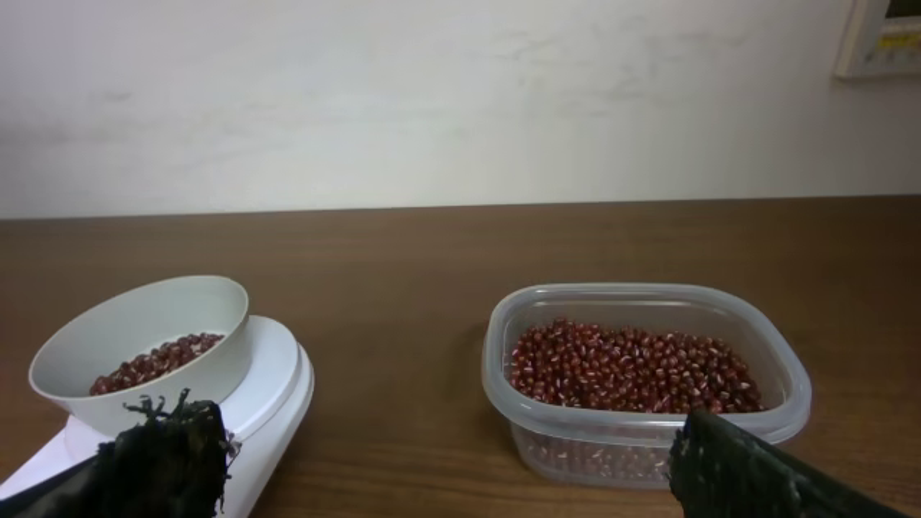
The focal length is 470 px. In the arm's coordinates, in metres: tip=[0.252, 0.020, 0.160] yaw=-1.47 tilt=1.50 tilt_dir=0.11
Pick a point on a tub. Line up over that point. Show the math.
Tub: pixel (641, 294)
Spot straight below the gripper: below the image
Offset right in the image ≈ 0.110 m
Offset up in the image ≈ 0.187 m
Image right, in the arm's axes = (cos(yaw), sin(yaw)) = (cos(-1.47), sin(-1.47)) = (0.101, -0.995)
Image up, in the arm's axes = (-sin(yaw), cos(yaw)) = (0.995, 0.101)
Move = offset right × image right + offset up × image up = 0.110 × (0.101, -0.995) + 0.187 × (0.995, 0.101) = (0.197, -0.091) m
Target = tip + move = (0.252, 0.020) + (0.197, -0.091) = (0.449, -0.071) m
Distance to move = √(0.197² + (-0.091)²) = 0.217 m
Already lined up (within 0.02 m)? 0.217 ≥ 0.02, so no
